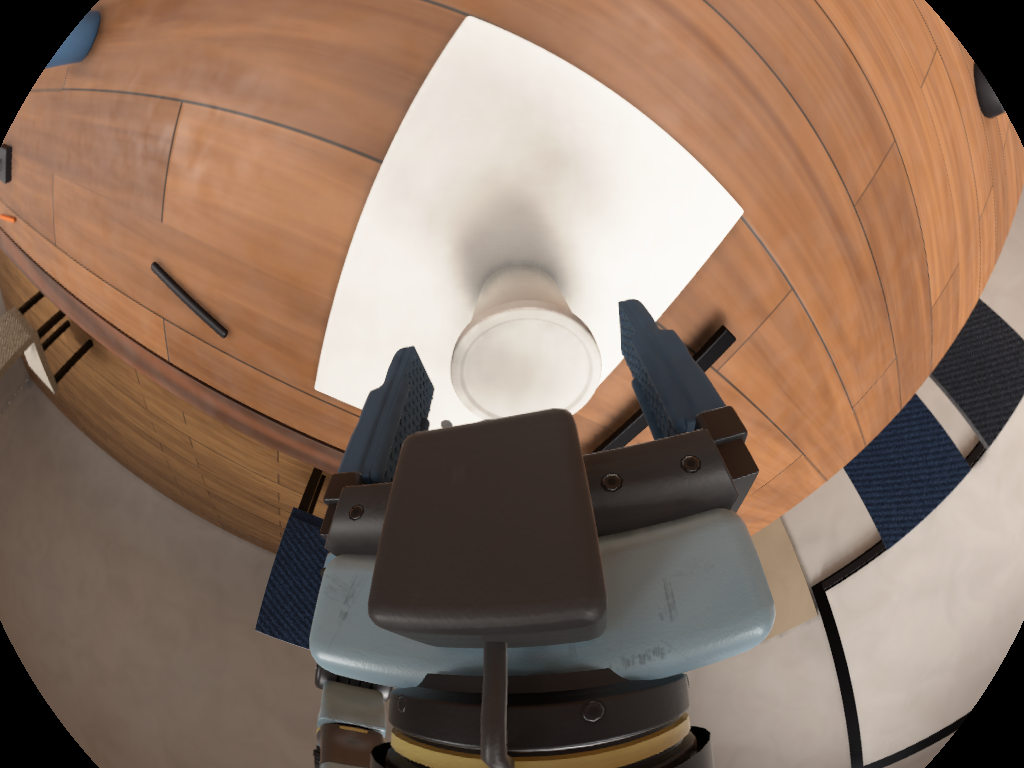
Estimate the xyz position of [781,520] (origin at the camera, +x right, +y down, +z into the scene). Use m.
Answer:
(2.246, 1.138, 2.046)

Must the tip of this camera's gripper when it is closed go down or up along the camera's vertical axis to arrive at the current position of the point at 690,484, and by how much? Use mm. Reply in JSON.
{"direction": "down", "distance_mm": 38}

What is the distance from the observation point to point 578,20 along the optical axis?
123mm

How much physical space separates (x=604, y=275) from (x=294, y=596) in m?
1.379

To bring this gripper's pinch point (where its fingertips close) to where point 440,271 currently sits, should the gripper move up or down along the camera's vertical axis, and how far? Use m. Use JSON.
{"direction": "up", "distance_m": 0.064}

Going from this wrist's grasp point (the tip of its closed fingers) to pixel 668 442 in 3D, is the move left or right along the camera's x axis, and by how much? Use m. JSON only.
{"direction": "right", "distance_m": 0.031}

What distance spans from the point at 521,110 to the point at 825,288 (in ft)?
1.101

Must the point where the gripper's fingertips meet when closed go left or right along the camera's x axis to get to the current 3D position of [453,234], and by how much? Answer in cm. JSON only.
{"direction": "left", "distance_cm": 4.3}

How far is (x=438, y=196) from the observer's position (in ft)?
0.645

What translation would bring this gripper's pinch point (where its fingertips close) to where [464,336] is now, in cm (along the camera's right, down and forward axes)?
(-2.6, -0.6, 0.4)

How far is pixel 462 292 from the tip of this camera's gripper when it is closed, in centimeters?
10.7

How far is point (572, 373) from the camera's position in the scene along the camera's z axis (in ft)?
0.585

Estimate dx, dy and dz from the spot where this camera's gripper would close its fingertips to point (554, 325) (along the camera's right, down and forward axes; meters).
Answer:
(0.017, -0.011, 0.003)

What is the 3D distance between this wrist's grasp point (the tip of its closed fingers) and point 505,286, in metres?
0.054

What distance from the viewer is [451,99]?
15.5cm

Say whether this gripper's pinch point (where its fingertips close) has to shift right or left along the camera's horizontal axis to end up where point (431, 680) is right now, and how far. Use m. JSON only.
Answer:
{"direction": "left", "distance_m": 0.017}

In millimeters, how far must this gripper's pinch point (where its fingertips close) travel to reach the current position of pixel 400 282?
130

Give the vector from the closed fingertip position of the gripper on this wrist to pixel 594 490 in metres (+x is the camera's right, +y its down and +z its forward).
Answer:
(0.013, 0.039, -0.091)

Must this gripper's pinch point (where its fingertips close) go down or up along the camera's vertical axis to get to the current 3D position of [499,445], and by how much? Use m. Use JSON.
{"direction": "down", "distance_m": 0.027}

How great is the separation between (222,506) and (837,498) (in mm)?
5195
